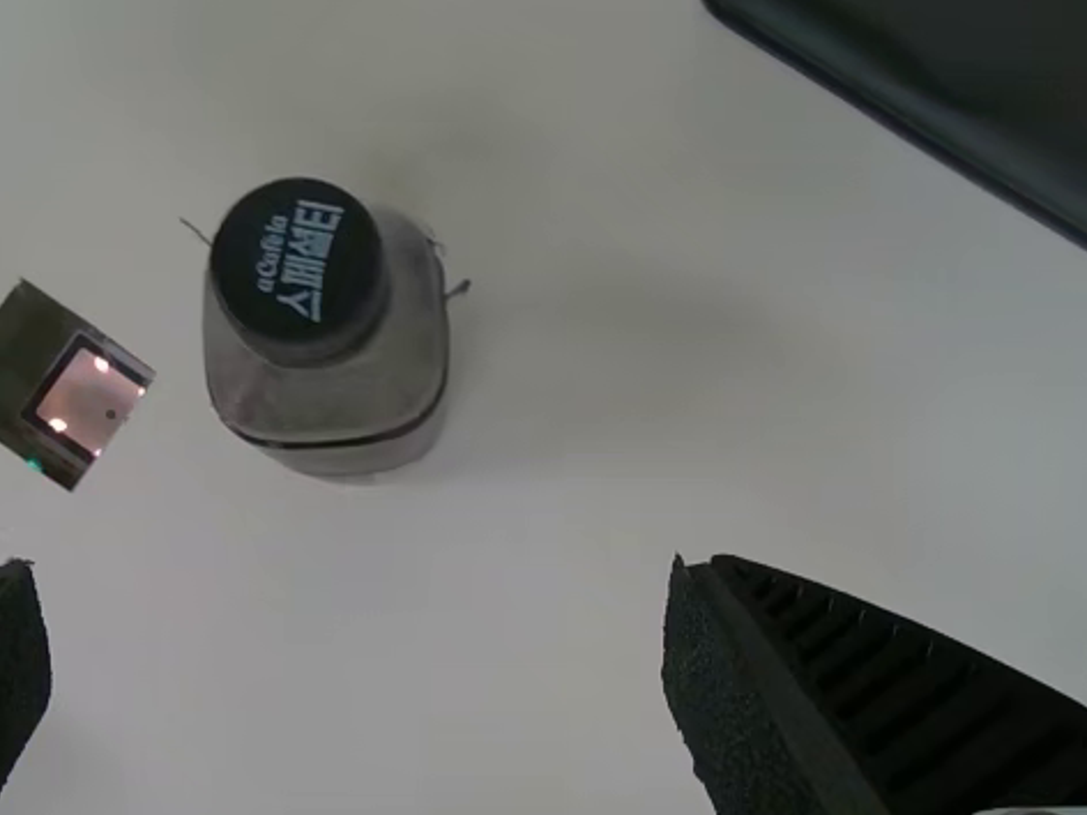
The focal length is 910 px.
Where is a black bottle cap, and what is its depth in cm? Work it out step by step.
Position in the image: (298, 249)
Edge pixels: (260, 188), (341, 350)
Size in the image = sqrt((341 - 260)^2 + (350 - 188)^2) = 181 px
Actual size: about 4.0 cm
Depth = focal length * actual size / size in the image = 910 * 4.0 / 181 = 20.1 cm
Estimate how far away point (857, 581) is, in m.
0.354
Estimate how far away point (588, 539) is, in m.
0.357
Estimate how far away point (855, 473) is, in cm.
35.8
